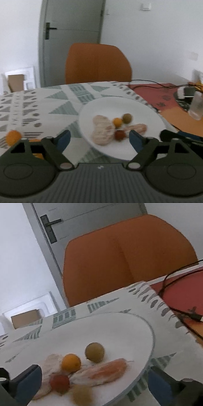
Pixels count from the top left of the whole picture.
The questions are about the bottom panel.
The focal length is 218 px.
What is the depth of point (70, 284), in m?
0.69
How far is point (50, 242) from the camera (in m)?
1.56
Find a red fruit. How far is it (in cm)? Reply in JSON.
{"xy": [59, 383], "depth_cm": 23.7}
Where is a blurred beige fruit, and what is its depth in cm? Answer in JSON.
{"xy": [82, 395], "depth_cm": 22.1}
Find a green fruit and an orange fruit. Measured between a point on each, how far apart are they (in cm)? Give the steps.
Green fruit: at (94, 352), depth ≈ 26.9 cm
Orange fruit: at (70, 362), depth ≈ 26.9 cm
Gap across the image ≈ 3.3 cm
Depth gap = 26.9 - 26.9 = 0.0 cm
Distance = √(gap across the image² + depth gap²) = √(3.3² + 0.0²) = 3.3 cm
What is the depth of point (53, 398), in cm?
24.1
